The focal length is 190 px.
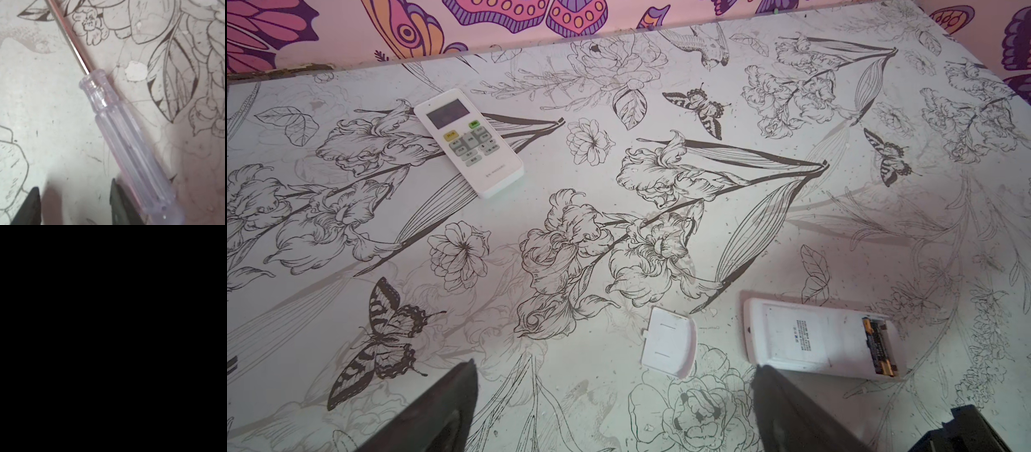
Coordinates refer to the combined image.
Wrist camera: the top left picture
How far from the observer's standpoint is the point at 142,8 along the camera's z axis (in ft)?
0.373

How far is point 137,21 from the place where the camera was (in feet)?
0.371

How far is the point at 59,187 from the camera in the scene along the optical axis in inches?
4.05

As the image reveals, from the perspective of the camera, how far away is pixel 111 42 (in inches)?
4.36

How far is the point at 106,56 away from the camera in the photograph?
0.361ft

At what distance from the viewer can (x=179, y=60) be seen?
11.4 cm

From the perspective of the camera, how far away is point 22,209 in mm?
77

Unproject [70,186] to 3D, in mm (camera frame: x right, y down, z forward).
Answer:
(-23, 36, 104)

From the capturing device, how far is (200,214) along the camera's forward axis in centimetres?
10.9

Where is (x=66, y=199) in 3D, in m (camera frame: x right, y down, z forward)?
(-0.024, 0.042, 0.103)

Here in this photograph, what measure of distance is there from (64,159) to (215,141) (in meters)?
0.078

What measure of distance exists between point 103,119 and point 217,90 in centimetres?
6.2

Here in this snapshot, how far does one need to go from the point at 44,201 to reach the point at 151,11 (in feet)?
0.379

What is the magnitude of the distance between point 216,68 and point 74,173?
0.303 feet

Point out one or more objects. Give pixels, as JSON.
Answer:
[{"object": "clear-handled screwdriver", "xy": [128, 137]}]
